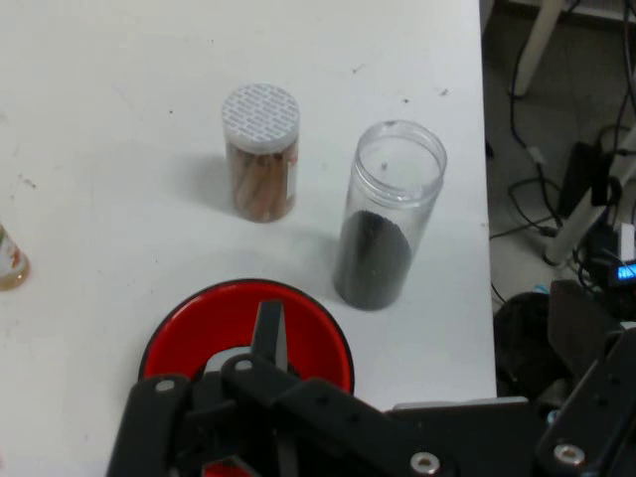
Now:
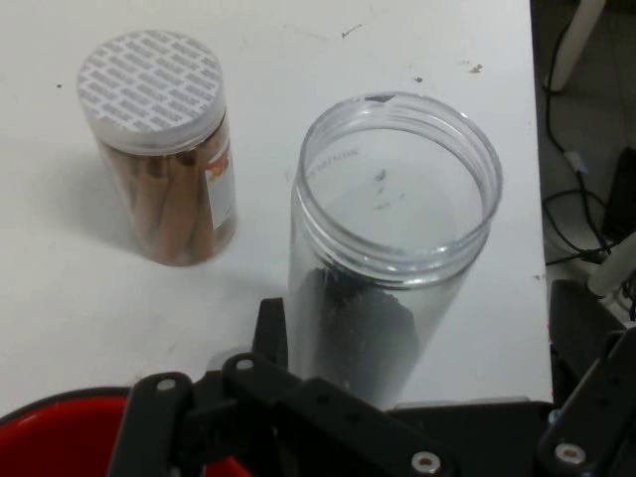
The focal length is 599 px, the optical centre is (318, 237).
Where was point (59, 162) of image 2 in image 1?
[179, 162]
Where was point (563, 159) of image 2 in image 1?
[526, 153]
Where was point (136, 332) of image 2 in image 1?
[242, 261]
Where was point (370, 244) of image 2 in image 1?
[390, 187]
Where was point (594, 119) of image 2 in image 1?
[551, 119]
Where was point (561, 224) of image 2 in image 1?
[524, 206]
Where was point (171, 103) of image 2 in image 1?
[274, 125]
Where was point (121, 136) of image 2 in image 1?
[249, 144]
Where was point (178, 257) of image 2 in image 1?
[263, 216]
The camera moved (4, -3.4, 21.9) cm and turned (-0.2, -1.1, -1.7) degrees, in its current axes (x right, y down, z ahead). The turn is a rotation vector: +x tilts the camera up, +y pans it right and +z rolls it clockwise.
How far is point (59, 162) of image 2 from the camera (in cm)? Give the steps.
Match in image 1: (179, 162)
Lens distortion: small
Corrected for the turn = (179, 162) rotated by (0.2, 1.1, 1.7) degrees = (193, 156)
Disparity in x = 193 - 59 = 134 px
Pixels from centre = 193 - 318 = -125 px
Depth = (focal length · move right - pixels from centre · move ahead) / disparity = (599 · 4 - (-125) · 21.9) / 134 = (2396 - (-2737.5)) / 134 = 5133.5 / 134 = 38.3 cm
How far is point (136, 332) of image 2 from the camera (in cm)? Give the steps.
Match in image 1: (242, 261)
Lens distortion: small
Corrected for the turn = (242, 261) rotated by (0.2, 1.1, 1.7) degrees = (253, 257)
Disparity in x = 253 - 136 = 117 px
Pixels from centre = 253 - 318 = -65 px
Depth = (focal length · move right - pixels from centre · move ahead) / disparity = (599 · 4 - (-65) · 21.9) / 117 = (2396 - (-1423.5)) / 117 = 3819.5 / 117 = 32.6 cm
